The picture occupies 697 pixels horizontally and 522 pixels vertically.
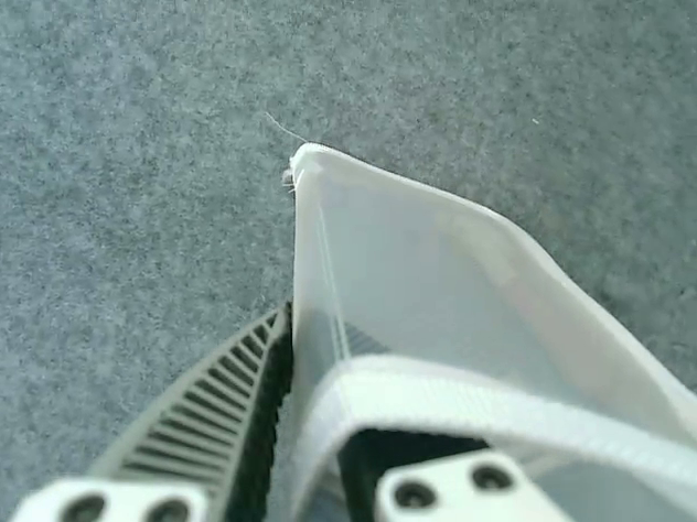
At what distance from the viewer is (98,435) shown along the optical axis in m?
0.26

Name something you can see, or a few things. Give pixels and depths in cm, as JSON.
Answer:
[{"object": "white translucent pouch", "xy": [439, 295], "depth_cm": 26.7}]

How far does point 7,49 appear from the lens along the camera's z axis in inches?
10.20

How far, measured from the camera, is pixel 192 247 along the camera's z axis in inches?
10.58

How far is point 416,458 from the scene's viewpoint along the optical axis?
82 millimetres

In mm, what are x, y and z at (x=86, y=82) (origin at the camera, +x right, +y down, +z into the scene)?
(-138, -95, 265)

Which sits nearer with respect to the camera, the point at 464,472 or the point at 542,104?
the point at 464,472

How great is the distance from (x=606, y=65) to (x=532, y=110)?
0.204ft

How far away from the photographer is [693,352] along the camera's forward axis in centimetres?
31.5

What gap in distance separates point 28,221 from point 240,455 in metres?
0.23

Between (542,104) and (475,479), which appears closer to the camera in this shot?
(475,479)

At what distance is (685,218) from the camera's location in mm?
321

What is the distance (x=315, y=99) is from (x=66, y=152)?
0.443 feet

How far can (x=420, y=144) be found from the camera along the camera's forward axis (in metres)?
0.29

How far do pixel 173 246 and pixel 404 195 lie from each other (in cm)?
12.9

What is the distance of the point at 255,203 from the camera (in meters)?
0.28

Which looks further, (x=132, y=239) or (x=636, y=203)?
(x=636, y=203)

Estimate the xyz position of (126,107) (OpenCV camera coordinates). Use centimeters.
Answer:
(-11.9, -8.2, 26.8)
